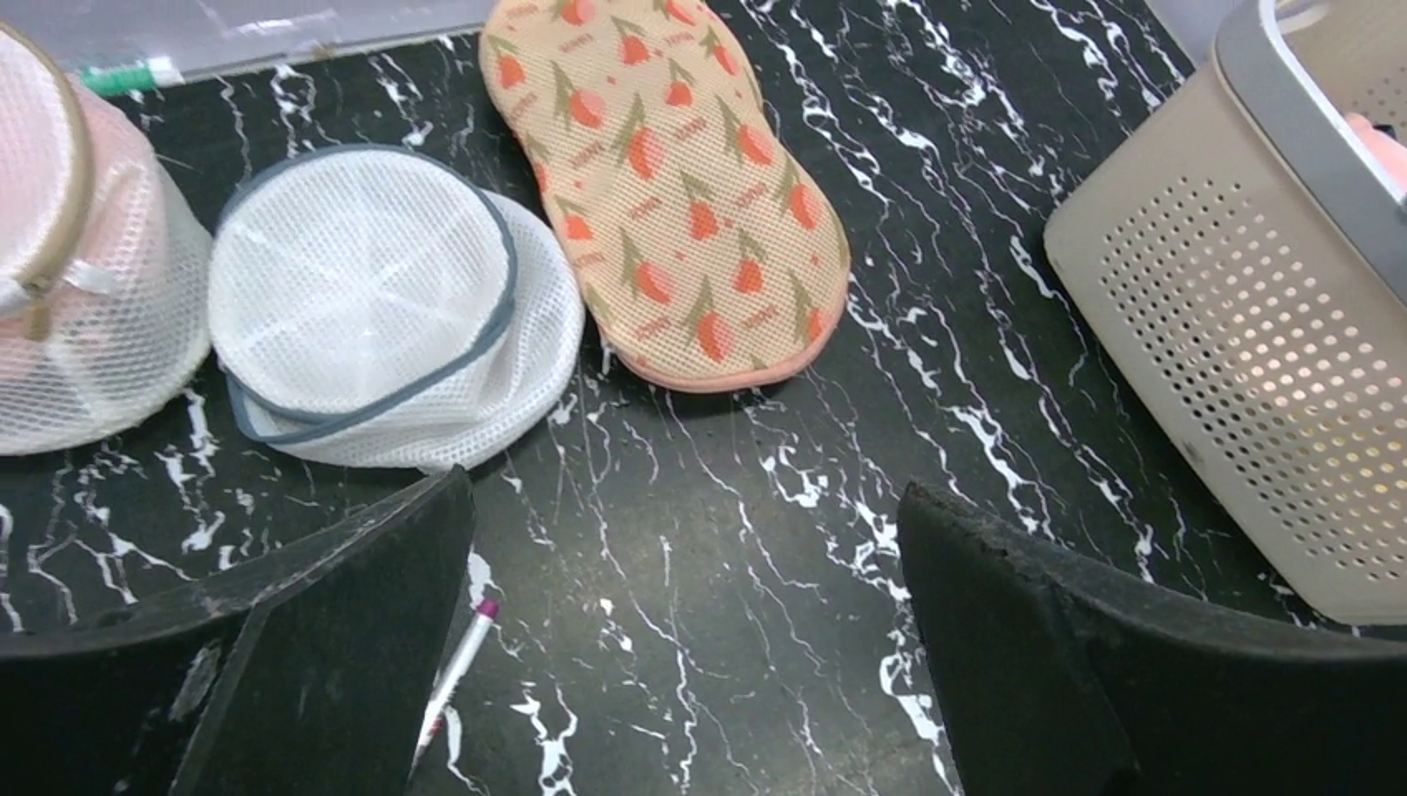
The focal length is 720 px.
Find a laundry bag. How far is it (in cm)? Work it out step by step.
Position in the image: (397, 315)
Opposite edges: (211, 298), (582, 317)
Size in the image = √((582 − 211)² + (317 − 298)²) = 371 px
True size ≈ 18.8 cm
Distance = focal length × true size ÷ size in the image = 720 × 18.8 ÷ 371 = 36.5 cm
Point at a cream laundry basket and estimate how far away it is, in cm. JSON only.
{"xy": [1228, 236], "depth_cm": 39.1}
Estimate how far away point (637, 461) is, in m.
0.410
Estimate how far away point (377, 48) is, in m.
0.476
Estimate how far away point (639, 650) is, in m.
0.374
